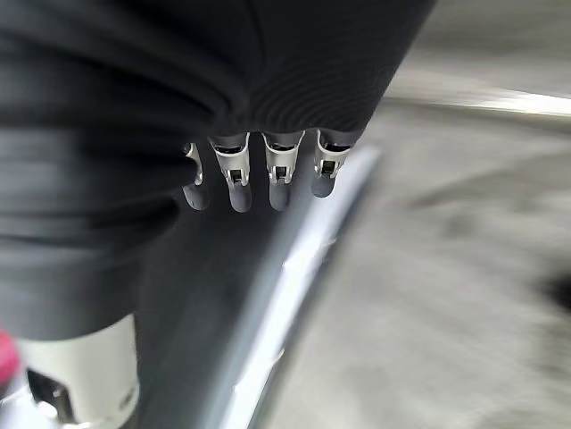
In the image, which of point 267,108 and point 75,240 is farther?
point 267,108

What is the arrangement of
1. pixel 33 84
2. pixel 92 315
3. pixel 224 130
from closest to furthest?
pixel 33 84, pixel 92 315, pixel 224 130

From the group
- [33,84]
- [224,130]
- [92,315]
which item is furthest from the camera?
[224,130]

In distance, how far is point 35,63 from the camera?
1.46 inches

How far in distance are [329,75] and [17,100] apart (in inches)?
2.41

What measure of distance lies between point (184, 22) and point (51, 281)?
51 millimetres

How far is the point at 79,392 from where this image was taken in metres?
0.065

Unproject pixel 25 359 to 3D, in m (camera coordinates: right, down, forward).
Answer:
(-0.055, 0.029, 0.062)

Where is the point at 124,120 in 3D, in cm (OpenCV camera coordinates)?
(-2.5, -1.8, 4.8)

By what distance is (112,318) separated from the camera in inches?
2.51

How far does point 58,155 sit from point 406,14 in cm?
7.0

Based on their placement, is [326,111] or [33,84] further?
[326,111]

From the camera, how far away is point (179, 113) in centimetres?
5.6

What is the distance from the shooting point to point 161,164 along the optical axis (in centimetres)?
5.8

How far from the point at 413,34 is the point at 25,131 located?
0.258 ft

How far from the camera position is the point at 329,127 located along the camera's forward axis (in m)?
0.095

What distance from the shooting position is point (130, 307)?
6.8 cm

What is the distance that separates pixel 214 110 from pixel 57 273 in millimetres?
46

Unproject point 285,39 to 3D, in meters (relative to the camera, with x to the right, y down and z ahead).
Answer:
(0.003, -0.038, 0.057)

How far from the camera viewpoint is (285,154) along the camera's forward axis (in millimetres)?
170

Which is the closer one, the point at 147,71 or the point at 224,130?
the point at 147,71

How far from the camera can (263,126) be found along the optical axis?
0.086m

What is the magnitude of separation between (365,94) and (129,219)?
0.068 m
